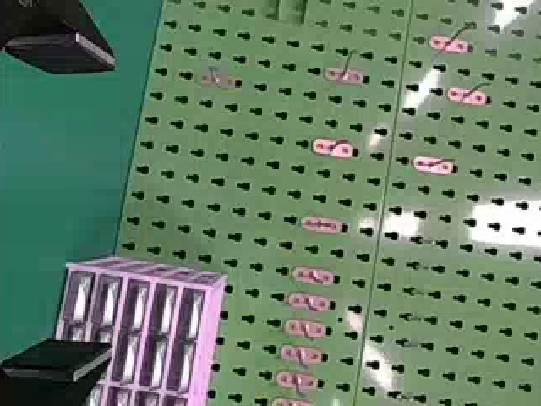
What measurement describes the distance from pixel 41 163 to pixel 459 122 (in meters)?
0.725

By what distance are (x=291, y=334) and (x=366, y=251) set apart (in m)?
0.213

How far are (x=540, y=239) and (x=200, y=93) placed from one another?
729mm

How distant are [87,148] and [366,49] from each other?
1.783ft

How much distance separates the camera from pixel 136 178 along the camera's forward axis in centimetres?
72.3

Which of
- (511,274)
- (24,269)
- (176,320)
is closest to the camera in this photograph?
(24,269)

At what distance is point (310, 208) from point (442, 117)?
32.1 centimetres

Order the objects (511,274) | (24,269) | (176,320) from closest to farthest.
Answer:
(24,269), (176,320), (511,274)

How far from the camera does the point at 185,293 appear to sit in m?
0.562

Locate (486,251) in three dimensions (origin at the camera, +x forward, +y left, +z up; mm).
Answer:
(707, -433, -97)

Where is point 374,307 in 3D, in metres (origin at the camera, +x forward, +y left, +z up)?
(0.691, -0.201, -0.200)

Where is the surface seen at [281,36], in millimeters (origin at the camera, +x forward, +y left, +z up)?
(731, -23, 334)

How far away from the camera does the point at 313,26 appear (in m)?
0.730

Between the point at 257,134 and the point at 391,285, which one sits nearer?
the point at 391,285

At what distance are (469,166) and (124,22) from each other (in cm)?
67.9

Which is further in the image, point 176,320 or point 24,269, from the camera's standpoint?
point 176,320

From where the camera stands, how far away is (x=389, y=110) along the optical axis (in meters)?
0.738

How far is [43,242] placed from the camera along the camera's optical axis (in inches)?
19.82

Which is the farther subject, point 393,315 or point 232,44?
point 232,44

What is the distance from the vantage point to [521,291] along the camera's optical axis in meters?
0.682

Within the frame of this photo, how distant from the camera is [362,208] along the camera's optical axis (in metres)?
0.702

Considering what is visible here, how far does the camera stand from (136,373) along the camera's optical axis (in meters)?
0.547

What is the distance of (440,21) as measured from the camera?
0.722 meters
